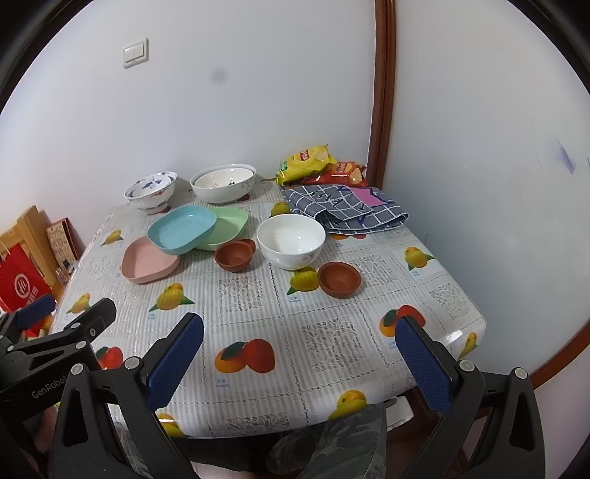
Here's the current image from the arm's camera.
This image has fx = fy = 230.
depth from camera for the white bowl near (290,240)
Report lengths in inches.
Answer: ~17.8 in
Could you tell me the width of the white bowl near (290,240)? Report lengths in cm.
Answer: ~11.9 cm
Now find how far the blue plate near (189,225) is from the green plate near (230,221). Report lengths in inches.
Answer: ~4.0 in
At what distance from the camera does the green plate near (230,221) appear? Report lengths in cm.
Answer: ~52.6 cm
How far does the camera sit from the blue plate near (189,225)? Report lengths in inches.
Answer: ~18.2 in
